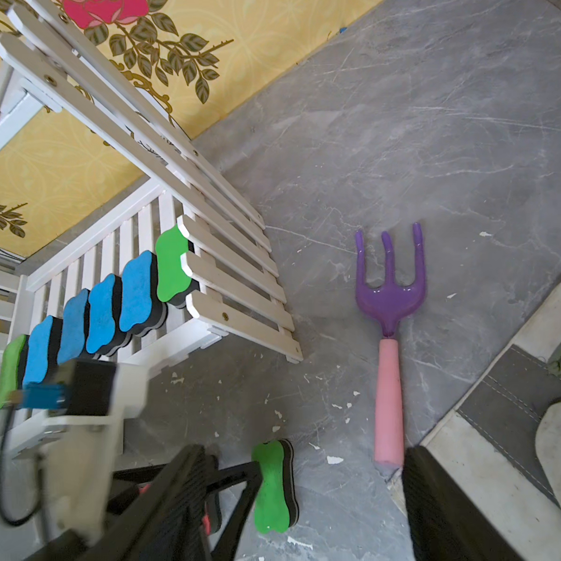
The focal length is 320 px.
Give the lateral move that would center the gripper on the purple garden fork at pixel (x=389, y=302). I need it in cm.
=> 9.2 cm to the right
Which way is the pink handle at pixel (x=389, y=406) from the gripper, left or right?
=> right
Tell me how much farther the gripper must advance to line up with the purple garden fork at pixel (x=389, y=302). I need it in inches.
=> 8.6 in
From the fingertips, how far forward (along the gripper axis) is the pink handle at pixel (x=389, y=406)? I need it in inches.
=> 5.6 in
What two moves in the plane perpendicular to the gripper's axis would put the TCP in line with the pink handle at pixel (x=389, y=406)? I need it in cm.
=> 8.0 cm to the right, 12.9 cm down
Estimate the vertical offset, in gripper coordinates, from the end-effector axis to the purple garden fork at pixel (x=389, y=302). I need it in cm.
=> 7.4 cm down
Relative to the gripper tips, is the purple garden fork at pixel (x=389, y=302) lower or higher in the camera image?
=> higher
